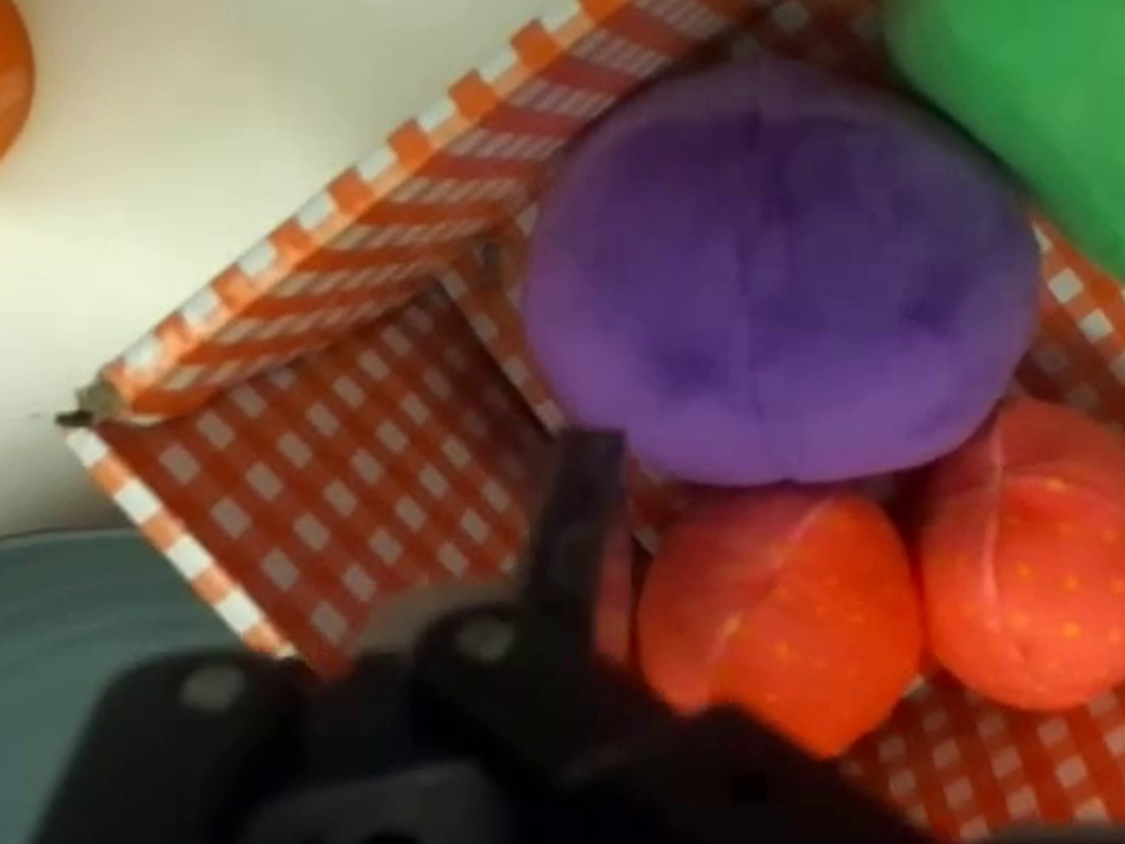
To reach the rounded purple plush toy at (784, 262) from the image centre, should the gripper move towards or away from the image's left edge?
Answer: away from
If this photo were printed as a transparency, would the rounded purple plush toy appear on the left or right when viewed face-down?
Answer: left
